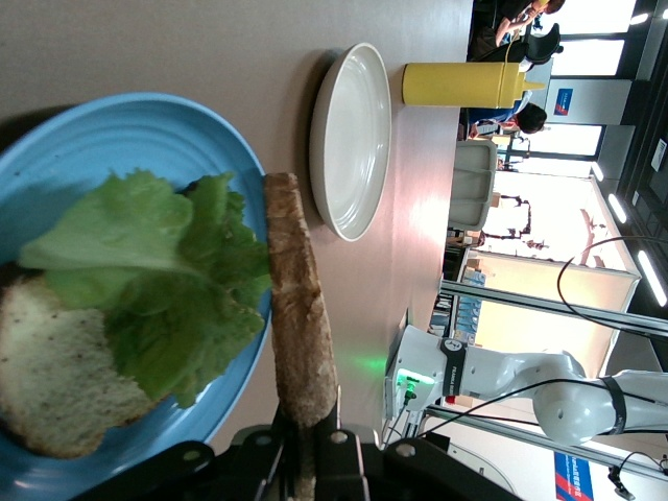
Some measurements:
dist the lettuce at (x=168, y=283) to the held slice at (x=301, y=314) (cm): 7.6
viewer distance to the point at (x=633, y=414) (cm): 75.4
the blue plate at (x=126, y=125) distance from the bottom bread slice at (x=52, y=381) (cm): 11.2
